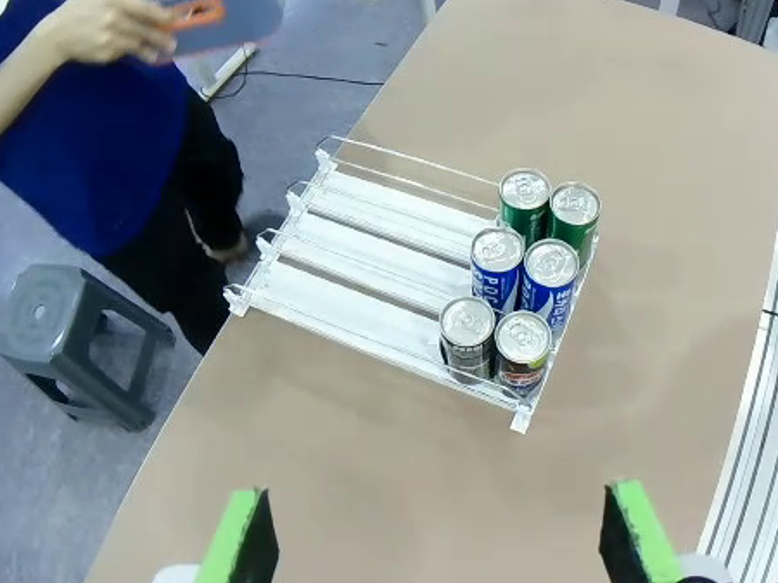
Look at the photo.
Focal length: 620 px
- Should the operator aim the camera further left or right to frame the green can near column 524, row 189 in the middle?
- right
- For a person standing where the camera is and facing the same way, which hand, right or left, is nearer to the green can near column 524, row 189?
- right
